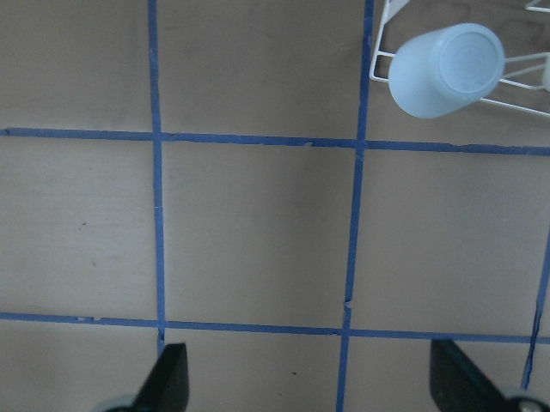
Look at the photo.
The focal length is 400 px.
[request] How far into the scene is point (192, 214), counting from the camera?
A: 230 mm B: 109 mm C: 486 mm D: 1028 mm
[reply] C
[request] Distance of point (174, 168) relative to point (530, 143)?
A: 240 mm B: 415 mm C: 718 mm D: 139 mm
[reply] B
[request] How far apart are point (24, 252) and point (421, 175) in real space, point to point?
A: 497 mm B: 250 mm C: 353 mm
[reply] A
[request] So how far away from us is point (530, 143) in this picture?
A: 460 mm B: 824 mm
[reply] A
